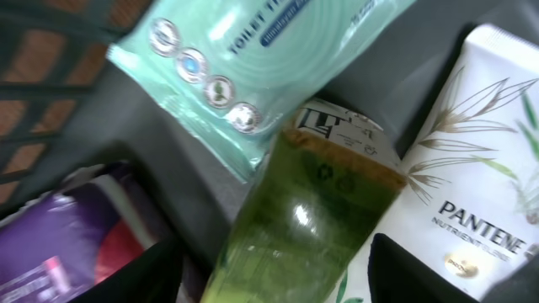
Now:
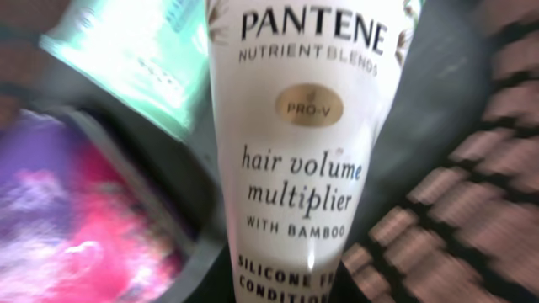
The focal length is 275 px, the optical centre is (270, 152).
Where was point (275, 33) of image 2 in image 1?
moved
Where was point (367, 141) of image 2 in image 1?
moved
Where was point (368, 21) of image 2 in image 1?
moved
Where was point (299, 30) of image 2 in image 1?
moved
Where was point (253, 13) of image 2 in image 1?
moved
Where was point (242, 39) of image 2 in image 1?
moved
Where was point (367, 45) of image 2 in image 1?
moved
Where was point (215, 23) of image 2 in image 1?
moved
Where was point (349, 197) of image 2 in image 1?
moved
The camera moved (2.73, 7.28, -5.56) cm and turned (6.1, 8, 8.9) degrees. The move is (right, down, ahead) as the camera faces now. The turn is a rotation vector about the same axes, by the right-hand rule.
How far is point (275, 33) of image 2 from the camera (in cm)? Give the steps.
In image 1: it moved, so can't triangulate
Depth: about 5.7 cm
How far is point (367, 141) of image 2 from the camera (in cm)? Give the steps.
In image 1: it moved, so can't triangulate
Depth: about 6.4 cm
